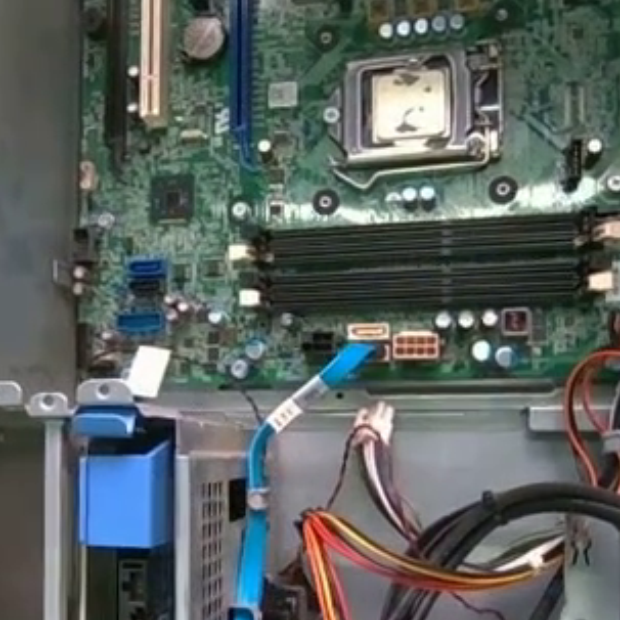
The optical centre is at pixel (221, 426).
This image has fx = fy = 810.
Give the position of the CPU socket in the camera frame (x right, y down, z forward), in millimeters. (86, -138, 349)
